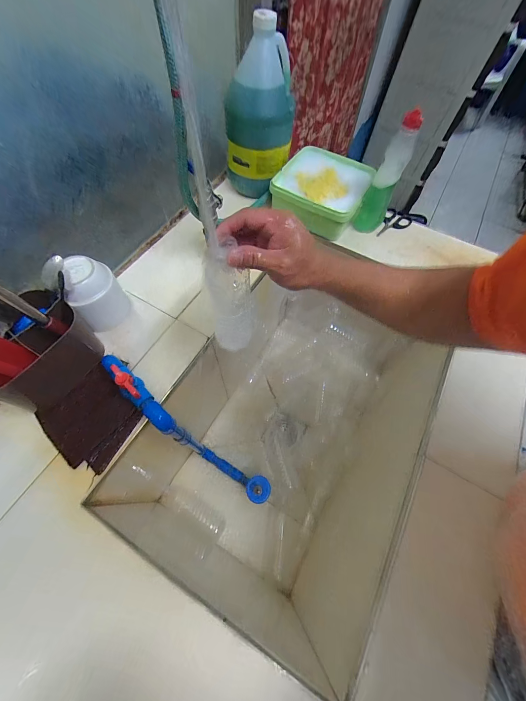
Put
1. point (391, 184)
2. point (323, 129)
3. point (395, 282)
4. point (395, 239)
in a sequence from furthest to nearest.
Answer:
point (323, 129), point (395, 239), point (391, 184), point (395, 282)

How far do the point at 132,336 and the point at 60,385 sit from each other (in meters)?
0.138

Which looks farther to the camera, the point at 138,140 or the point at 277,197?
the point at 277,197

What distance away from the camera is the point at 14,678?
12.08 inches

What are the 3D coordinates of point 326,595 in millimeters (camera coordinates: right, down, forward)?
(119, 457, 525)

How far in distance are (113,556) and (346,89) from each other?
1.733 meters

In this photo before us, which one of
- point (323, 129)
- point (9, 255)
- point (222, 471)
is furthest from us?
point (323, 129)

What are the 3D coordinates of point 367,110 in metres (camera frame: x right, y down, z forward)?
(0.587, -1.347, 1.579)

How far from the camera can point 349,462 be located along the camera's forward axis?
0.679 m

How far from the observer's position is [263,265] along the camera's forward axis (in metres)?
0.307

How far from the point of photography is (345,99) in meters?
1.265

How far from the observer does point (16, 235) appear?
1.284 ft

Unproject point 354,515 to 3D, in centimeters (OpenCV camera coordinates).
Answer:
(20.0, 36.4, 62.1)

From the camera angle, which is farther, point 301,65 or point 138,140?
point 301,65

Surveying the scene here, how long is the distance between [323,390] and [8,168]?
0.783 m

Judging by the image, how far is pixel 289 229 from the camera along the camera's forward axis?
0.298 meters

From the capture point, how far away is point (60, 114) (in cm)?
37.1

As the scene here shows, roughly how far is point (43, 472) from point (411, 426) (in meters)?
0.747

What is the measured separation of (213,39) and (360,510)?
1048mm

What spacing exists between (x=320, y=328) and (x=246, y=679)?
0.746 meters

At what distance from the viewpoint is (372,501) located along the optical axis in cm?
62.8

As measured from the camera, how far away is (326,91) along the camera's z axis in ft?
3.297

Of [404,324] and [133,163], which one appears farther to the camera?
[133,163]
